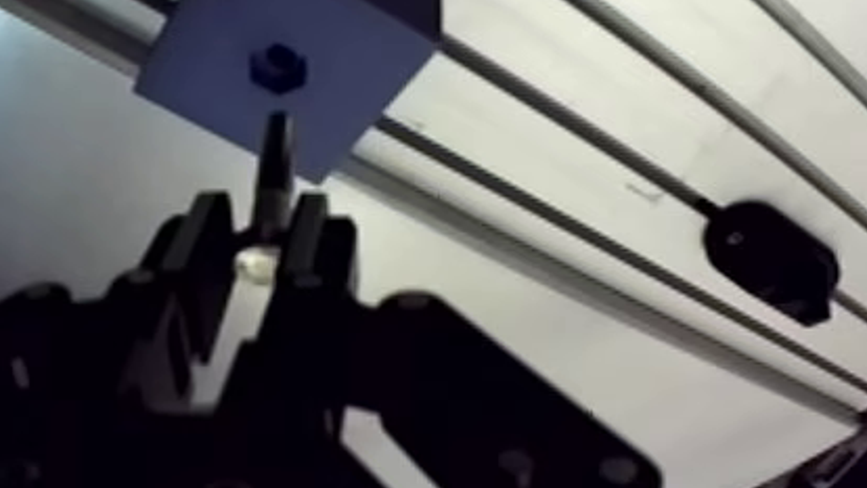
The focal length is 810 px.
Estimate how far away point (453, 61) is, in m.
0.33
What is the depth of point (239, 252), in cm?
16.9
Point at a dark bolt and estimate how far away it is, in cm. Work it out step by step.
Location: (275, 61)
Edge pixels: (250, 68), (306, 68)
Size in pixels = 306 - 250 = 56 px
Physical size: about 1.8 cm
Depth = focal length * physical size / size in pixels = 810 * 1.8 / 56 = 26.0 cm
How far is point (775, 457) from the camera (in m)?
0.55
